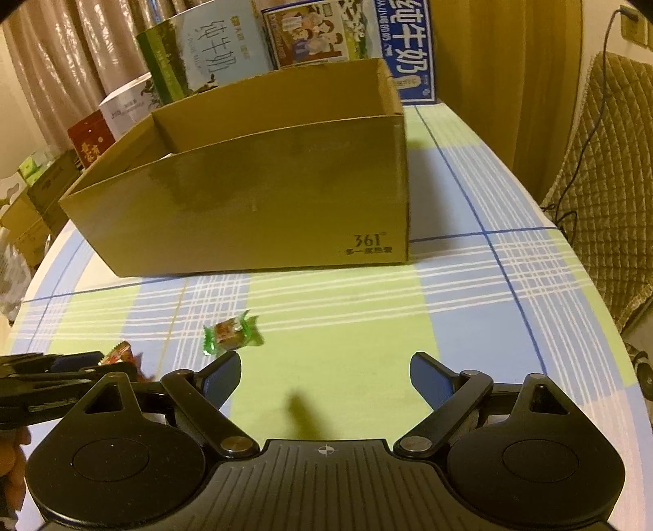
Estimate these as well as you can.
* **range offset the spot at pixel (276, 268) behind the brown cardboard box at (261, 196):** 7.2 cm
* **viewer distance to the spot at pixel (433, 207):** 29.3 cm
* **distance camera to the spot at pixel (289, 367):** 21.3 cm
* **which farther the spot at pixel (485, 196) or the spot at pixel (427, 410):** the spot at pixel (485, 196)
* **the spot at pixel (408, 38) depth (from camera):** 38.0 cm
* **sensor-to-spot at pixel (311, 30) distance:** 38.3 cm
